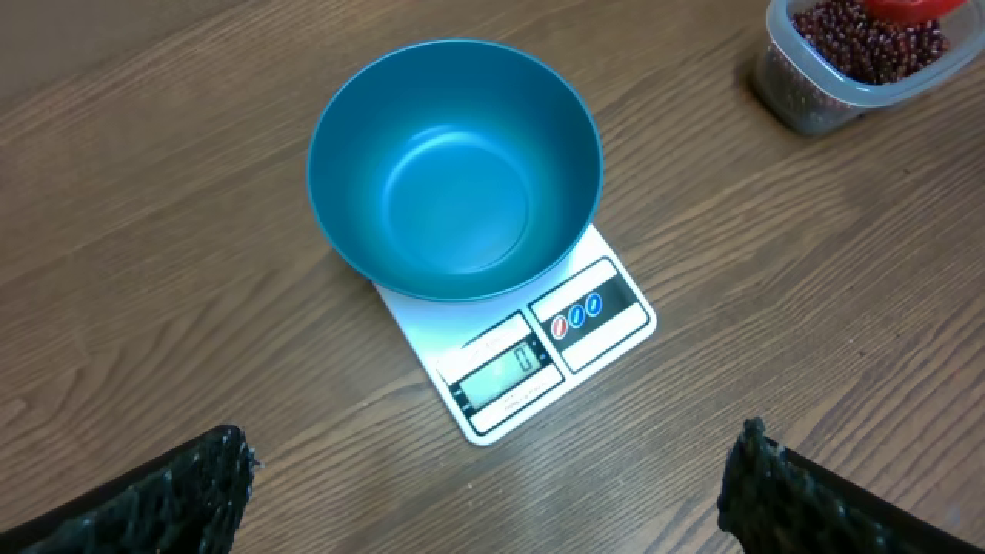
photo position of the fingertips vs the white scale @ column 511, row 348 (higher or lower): lower
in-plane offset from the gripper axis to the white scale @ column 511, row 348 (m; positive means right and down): [0.011, 0.115]
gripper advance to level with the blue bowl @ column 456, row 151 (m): 0.286
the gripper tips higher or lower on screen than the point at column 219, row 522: higher
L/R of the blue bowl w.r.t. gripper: left
